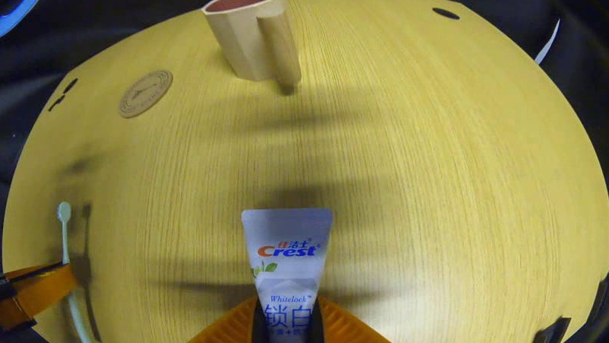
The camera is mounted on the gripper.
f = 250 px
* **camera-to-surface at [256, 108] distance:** 22.6 cm
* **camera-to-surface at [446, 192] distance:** 16.8 cm
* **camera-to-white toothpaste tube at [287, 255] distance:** 11.6 cm
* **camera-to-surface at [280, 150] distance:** 20.1 cm
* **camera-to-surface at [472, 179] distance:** 17.1 cm
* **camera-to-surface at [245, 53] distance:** 21.1 cm
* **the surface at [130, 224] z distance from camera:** 18.2 cm
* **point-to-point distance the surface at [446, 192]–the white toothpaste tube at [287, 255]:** 13.4 cm
